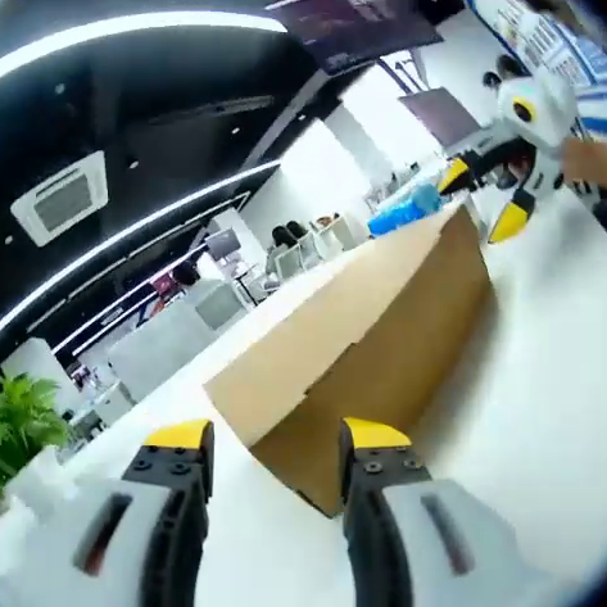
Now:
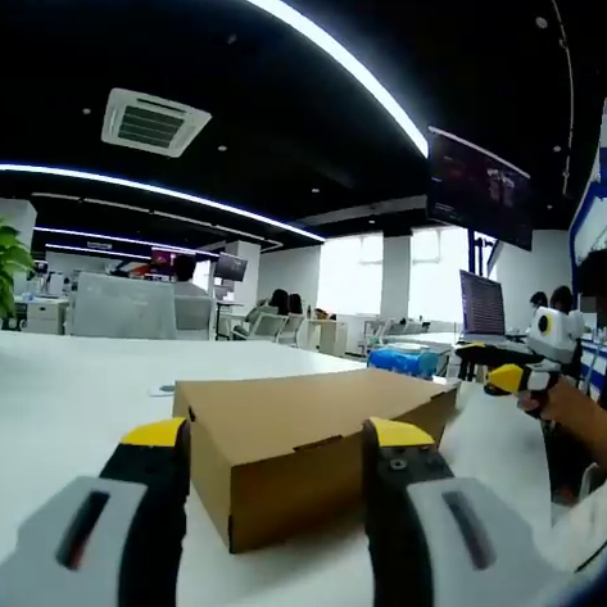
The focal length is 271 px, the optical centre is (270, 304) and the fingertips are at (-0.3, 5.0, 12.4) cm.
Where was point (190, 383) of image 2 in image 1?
[210, 384]
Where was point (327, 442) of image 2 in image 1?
[340, 358]
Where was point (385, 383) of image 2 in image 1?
[390, 246]
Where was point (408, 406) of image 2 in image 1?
[423, 254]
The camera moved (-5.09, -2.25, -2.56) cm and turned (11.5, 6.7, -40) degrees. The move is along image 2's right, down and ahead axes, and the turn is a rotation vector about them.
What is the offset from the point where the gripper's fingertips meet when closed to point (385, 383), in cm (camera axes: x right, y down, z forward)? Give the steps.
In image 1: (390, 246)
Lens distortion: noticeable, but triangulation still works here
With the camera's turn undone = (390, 246) rotated by (-11.5, -6.7, 40) degrees = (347, 375)
Parallax in x = 347 - 385 = -38 px
Pixels from centre = 347 - 270 = 77 px
Depth = (focal length × move right - pixels from centre × move ahead) / parallax = (271 × (-5.09) - 77 × (-2.56)) / (-38) = (-1379.39 - (-197.12)) / (-38) = -1182.27 / (-38) = 31.1 cm
Right of the camera ≈ 14.5 cm
Down from the camera ≈ 9.9 cm
From the fingertips = (right, down, depth) - fingertips = (14.5, 9.9, 31.1) - (-0.3, 5.0, 12.4) = (14.8, 4.9, 18.7) cm
Between the fingers? no
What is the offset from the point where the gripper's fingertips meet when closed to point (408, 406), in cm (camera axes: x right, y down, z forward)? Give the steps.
In image 1: (423, 254)
Lens distortion: too large to triangulate
Depth ≈ 22.0 cm
Right of the camera ≈ 13.1 cm
Down from the camera ≈ 9.6 cm
From the fingertips = (right, down, depth) - fingertips = (13.1, 9.6, 22.0) - (-0.3, 5.0, 12.4) = (13.4, 4.6, 9.6) cm
Between the fingers? no
